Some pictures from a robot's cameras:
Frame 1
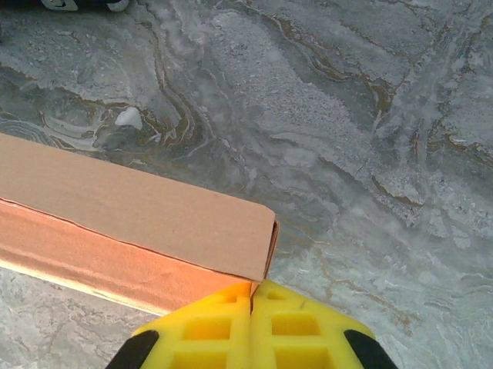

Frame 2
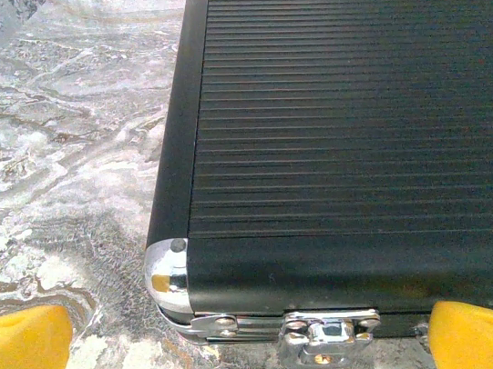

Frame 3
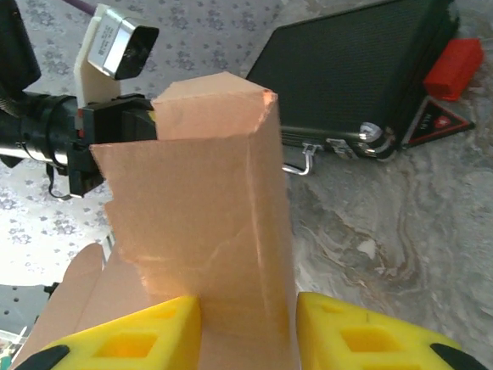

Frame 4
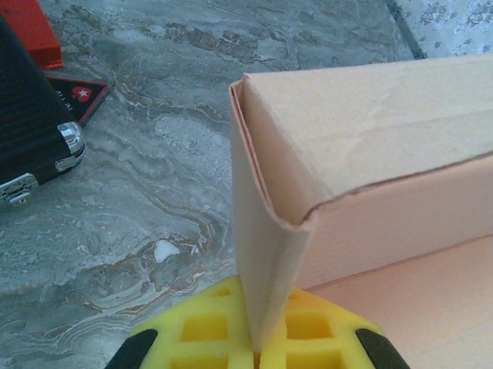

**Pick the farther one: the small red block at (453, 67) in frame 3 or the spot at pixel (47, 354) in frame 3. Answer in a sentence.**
Of the two, the small red block at (453, 67) in frame 3 and the spot at pixel (47, 354) in frame 3, the farther is the small red block at (453, 67) in frame 3.

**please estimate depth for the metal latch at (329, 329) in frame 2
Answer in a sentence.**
The distance from the camera to the metal latch at (329, 329) in frame 2 is 9.9 centimeters.

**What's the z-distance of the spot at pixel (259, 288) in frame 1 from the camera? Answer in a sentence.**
Along the camera's viewing axis, the spot at pixel (259, 288) in frame 1 is 8.6 centimeters out.

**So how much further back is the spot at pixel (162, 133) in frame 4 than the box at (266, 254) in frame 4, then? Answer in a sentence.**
Along the optical axis, the spot at pixel (162, 133) in frame 4 is offset behind the box at (266, 254) in frame 4 by 24.2 centimeters.

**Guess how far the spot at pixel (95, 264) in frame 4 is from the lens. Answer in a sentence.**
The camera sees the spot at pixel (95, 264) in frame 4 at a depth of 23.8 centimeters.

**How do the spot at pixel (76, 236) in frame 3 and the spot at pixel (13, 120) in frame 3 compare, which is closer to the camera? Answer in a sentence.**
From the camera's viewpoint, the closer of the spot at pixel (76, 236) in frame 3 and the spot at pixel (13, 120) in frame 3 is the spot at pixel (13, 120) in frame 3.

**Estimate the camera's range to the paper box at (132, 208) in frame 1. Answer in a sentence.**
The estimated depth of the paper box at (132, 208) in frame 1 from the camera is 9.8 centimeters.

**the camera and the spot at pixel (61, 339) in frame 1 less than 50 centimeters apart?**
Yes

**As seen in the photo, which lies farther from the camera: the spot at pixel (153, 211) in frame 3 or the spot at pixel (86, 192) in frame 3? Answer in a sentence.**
Between the spot at pixel (153, 211) in frame 3 and the spot at pixel (86, 192) in frame 3, the one lying at greater depth is the spot at pixel (86, 192) in frame 3.

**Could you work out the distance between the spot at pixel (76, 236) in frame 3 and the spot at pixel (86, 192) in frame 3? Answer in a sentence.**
The actual distance between the spot at pixel (76, 236) in frame 3 and the spot at pixel (86, 192) in frame 3 is close to 60.0 centimeters.

